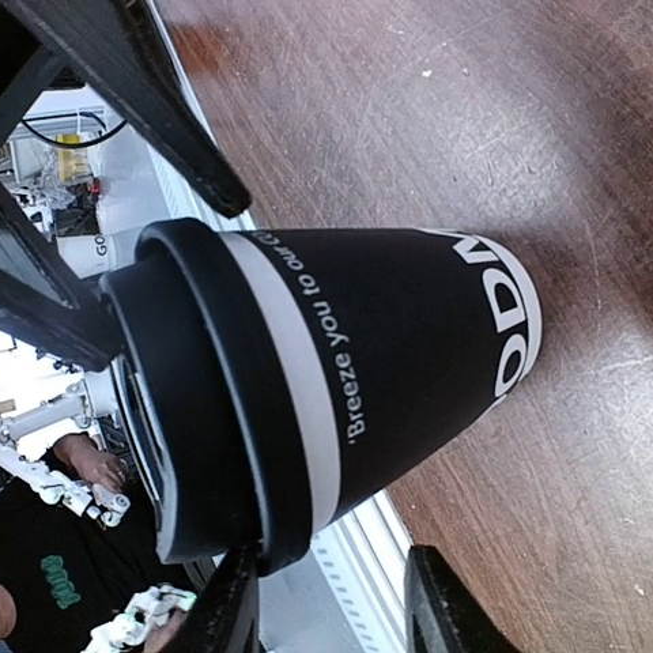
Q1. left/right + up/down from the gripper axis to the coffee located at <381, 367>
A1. right 0.3 in, then up 1.7 in

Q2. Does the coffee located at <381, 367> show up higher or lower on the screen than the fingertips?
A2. higher

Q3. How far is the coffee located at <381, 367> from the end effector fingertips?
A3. 1.8 in

